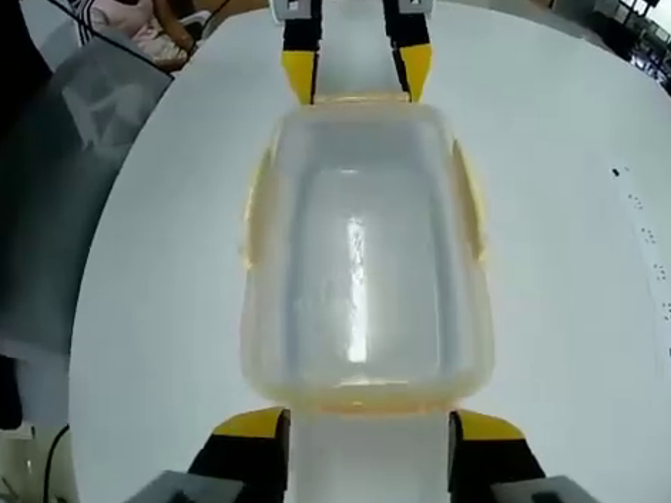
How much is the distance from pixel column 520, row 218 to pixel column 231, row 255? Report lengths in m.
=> 0.231 metres
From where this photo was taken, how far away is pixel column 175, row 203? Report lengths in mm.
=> 250 millimetres
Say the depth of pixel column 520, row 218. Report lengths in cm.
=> 21.0 centimetres
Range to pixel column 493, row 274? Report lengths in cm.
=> 19.3 centimetres
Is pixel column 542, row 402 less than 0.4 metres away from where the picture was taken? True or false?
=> true
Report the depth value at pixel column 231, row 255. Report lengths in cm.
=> 22.0 centimetres
